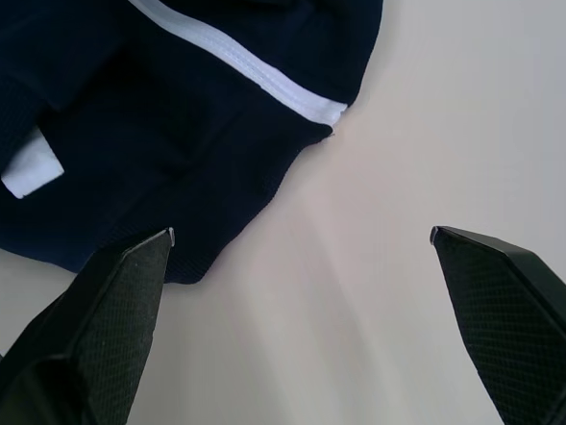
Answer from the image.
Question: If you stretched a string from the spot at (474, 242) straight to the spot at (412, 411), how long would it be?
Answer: 0.096 m.

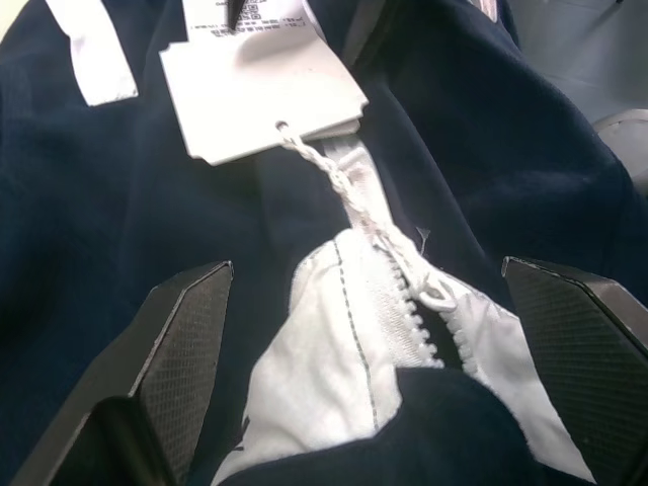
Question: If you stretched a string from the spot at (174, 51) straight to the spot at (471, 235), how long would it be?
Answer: 0.143 m.

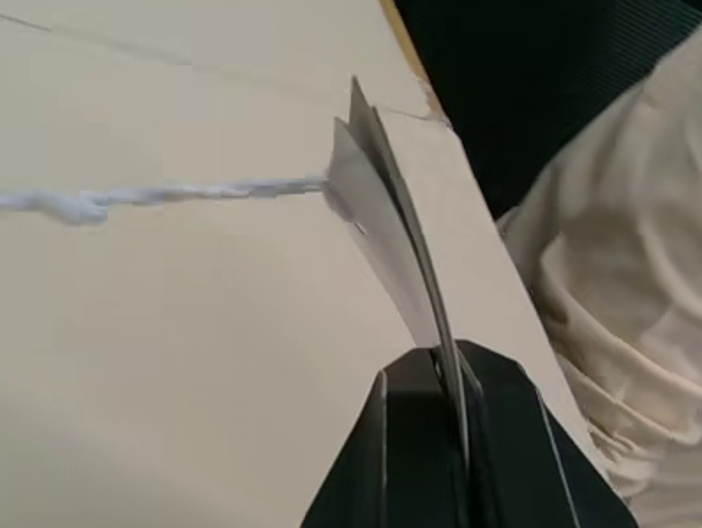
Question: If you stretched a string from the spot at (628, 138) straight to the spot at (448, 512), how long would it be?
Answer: 0.442 m.

